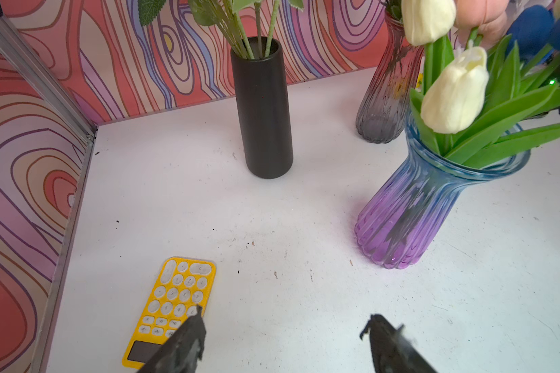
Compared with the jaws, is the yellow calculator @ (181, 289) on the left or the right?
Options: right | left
left
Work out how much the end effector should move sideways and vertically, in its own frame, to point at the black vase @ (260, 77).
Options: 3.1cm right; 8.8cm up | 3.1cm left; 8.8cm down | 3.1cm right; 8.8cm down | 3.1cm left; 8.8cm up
3.1cm left; 8.8cm up
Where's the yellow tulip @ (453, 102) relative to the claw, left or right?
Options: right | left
right
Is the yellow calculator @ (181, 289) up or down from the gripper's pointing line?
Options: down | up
down
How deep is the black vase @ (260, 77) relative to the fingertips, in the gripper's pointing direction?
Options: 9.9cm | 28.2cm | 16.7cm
28.2cm
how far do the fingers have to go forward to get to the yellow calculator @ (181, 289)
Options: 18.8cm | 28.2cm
18.8cm
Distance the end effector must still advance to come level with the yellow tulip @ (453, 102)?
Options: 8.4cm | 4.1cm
8.4cm
